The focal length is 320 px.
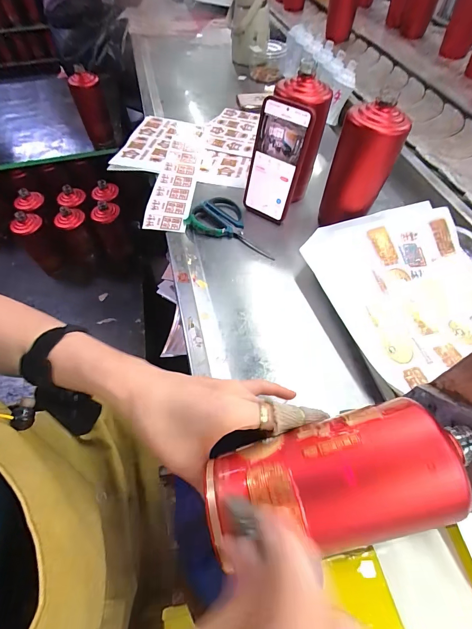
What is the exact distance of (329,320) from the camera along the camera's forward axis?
17.52 inches

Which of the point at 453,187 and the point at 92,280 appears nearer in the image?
the point at 453,187

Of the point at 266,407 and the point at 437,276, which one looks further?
the point at 437,276

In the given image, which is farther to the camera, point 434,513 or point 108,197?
point 108,197

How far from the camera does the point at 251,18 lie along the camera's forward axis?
2.981 feet

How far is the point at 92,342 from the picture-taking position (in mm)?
300

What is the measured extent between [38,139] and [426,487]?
1428mm

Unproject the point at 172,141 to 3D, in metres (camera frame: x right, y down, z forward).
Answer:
(-0.136, -0.369, 0.682)

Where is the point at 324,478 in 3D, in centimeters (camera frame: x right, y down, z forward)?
(5.9, 10.8, 21.1)

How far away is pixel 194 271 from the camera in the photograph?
47.7cm

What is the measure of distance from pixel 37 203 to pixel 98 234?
17.5cm

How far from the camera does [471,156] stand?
0.65 m

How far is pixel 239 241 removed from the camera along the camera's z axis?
0.52m

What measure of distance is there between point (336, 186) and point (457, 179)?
269mm

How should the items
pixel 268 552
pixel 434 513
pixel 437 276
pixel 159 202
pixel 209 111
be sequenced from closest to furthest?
pixel 268 552
pixel 434 513
pixel 437 276
pixel 159 202
pixel 209 111

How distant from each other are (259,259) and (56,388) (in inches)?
12.71

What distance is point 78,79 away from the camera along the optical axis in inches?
33.85

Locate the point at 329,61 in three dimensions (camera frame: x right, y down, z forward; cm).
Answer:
(23.1, -62.5, 79.0)

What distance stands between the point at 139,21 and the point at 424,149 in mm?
1137

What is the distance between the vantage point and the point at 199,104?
1299 millimetres

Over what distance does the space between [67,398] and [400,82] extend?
1.06m

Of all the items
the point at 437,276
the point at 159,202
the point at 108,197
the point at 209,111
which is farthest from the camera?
the point at 209,111

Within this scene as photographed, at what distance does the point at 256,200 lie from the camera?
1.789 ft
